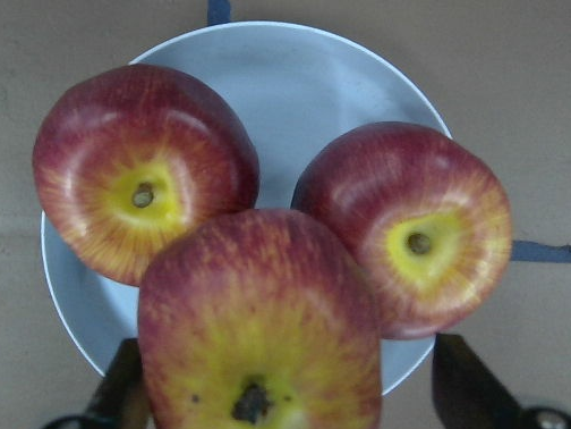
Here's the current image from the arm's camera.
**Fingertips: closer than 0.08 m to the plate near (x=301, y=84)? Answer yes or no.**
No.

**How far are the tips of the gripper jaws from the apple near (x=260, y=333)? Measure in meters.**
About 0.052 m.

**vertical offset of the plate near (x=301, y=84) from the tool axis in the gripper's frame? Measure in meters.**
0.085 m up.

